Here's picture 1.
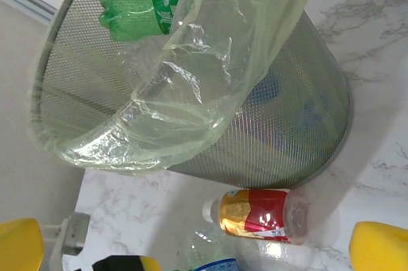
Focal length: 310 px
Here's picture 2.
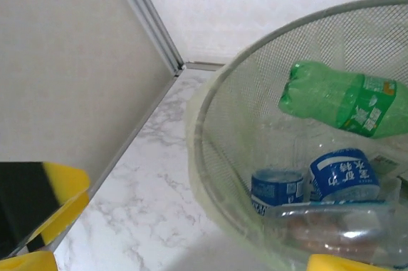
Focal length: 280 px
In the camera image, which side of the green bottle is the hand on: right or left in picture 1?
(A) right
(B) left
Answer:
A
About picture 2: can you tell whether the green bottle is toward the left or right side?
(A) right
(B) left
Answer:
A
